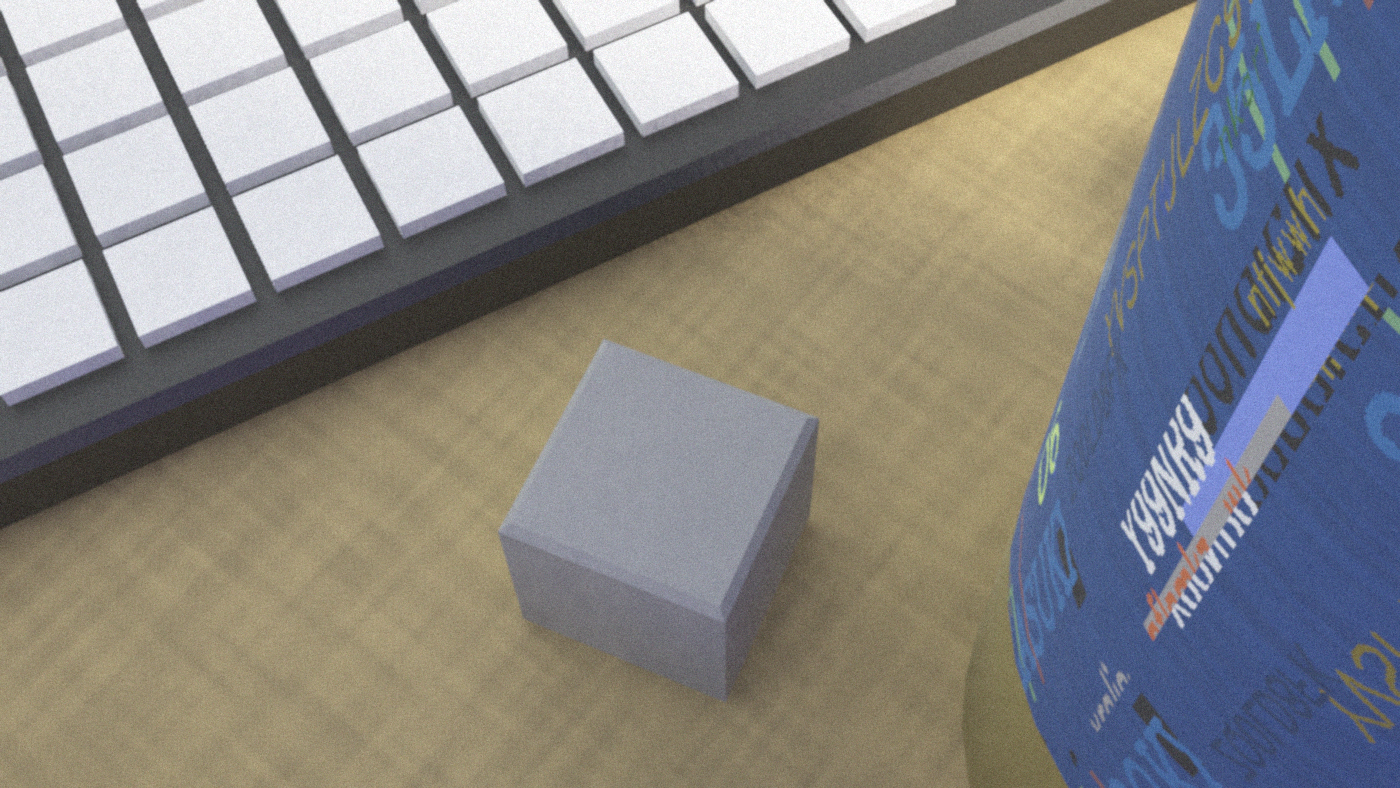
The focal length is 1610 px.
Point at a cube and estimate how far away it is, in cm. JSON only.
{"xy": [661, 517], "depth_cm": 18.8}
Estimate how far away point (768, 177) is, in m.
0.24
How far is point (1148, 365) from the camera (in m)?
0.11
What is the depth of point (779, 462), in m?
0.19
